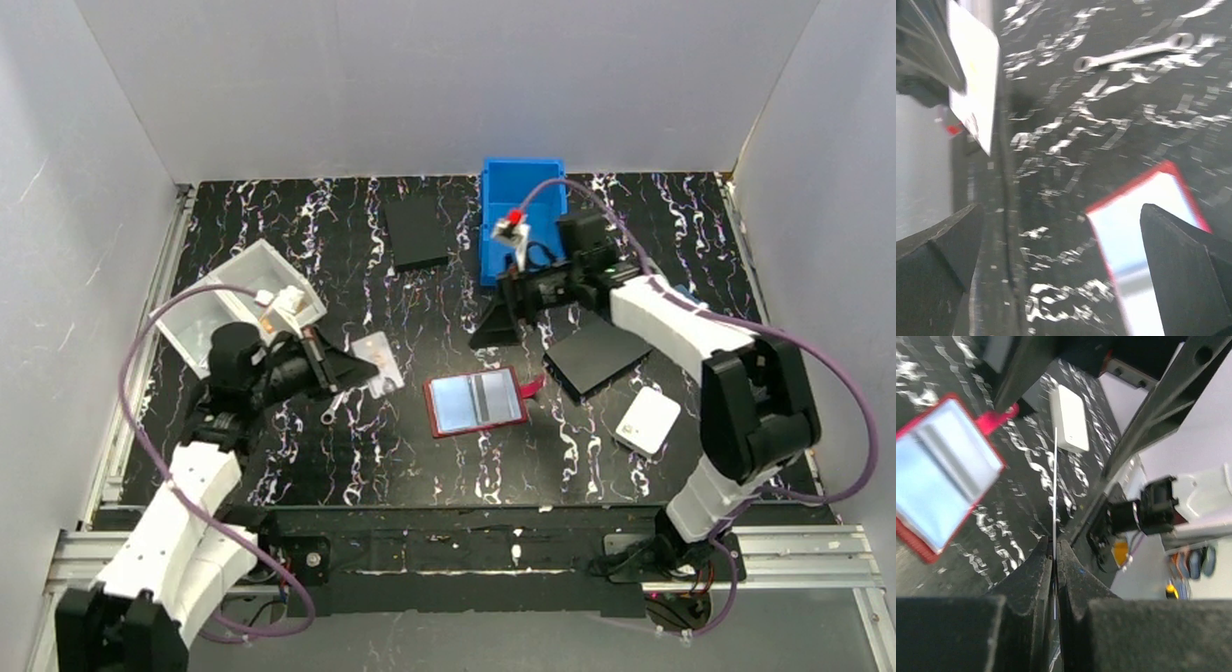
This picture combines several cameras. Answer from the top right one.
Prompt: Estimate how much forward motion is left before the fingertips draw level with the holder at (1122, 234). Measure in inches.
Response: Something like 2.3 inches.

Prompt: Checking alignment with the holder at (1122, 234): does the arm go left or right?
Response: Right.

